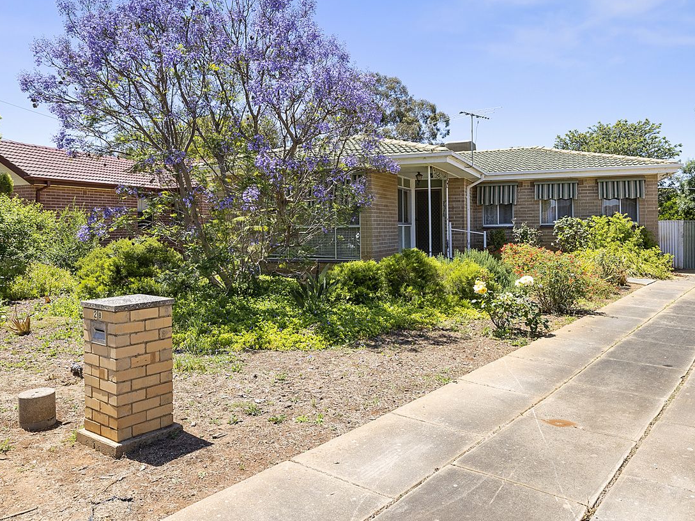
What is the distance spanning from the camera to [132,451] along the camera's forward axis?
3838mm

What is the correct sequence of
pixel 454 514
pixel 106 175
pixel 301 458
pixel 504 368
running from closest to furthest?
pixel 454 514
pixel 301 458
pixel 504 368
pixel 106 175

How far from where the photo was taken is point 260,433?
4192 millimetres

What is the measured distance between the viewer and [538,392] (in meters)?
5.22

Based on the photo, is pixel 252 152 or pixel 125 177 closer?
pixel 252 152

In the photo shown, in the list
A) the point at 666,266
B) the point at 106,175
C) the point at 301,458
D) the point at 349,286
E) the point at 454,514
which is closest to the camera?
the point at 454,514

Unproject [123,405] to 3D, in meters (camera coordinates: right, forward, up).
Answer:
(-1.58, 3.81, -1.02)

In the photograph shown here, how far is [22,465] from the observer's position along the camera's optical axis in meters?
3.67

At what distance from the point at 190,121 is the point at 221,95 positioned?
28.7 inches

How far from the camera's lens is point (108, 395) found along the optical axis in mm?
3834

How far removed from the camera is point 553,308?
948cm

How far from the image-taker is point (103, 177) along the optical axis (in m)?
19.2

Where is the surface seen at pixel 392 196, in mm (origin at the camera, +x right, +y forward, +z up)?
(1197, 13905, 1723)

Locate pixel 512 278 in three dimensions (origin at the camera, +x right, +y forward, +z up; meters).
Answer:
(3.56, 11.39, -0.36)

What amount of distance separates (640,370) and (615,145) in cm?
4058

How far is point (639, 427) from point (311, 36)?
696 cm

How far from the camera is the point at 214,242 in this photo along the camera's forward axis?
9660mm

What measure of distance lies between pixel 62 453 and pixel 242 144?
5.96 meters

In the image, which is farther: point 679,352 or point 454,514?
point 679,352

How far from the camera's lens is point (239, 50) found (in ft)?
26.3

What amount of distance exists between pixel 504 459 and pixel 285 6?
24.1 feet

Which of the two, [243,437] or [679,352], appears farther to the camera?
[679,352]

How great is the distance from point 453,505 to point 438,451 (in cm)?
75
